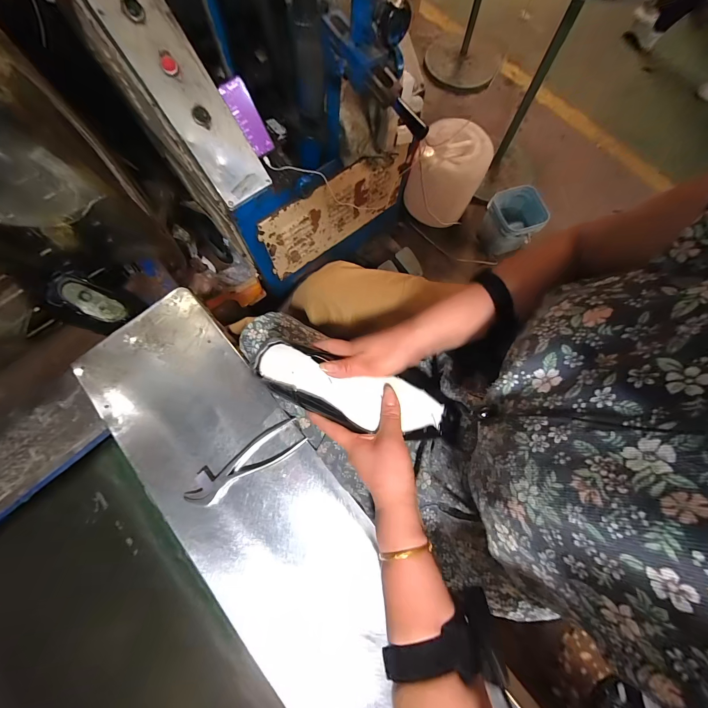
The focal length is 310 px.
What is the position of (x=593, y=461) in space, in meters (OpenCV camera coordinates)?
(0.139, 0.062, 0.177)

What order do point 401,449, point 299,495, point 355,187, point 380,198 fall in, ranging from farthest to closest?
point 380,198 → point 355,187 → point 299,495 → point 401,449

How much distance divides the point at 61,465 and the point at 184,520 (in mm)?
226

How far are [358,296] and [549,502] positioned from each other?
15.44 inches

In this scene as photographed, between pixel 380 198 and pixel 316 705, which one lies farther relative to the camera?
pixel 380 198

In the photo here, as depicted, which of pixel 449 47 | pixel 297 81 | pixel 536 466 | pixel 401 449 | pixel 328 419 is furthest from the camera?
pixel 449 47

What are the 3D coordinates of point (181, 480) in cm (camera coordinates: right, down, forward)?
(-25.7, 18.9, 45.7)

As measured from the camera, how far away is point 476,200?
60.75 inches

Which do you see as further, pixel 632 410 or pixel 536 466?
pixel 536 466

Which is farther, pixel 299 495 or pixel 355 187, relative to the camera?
pixel 355 187

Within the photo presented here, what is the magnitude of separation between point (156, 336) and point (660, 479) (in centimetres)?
61.3

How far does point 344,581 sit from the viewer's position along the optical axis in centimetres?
43.6

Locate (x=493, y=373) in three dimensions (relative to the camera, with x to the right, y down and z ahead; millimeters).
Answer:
(167, 24, 367)

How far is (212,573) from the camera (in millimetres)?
421

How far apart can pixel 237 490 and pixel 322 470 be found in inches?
5.14

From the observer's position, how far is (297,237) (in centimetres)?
96.8

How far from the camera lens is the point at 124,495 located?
1.568 feet

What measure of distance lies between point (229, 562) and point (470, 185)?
148.1cm

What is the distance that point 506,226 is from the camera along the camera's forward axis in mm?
1327

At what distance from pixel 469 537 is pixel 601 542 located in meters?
0.224

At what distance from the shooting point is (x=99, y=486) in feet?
1.578

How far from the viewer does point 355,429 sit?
0.356m

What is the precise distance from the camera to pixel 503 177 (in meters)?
1.556
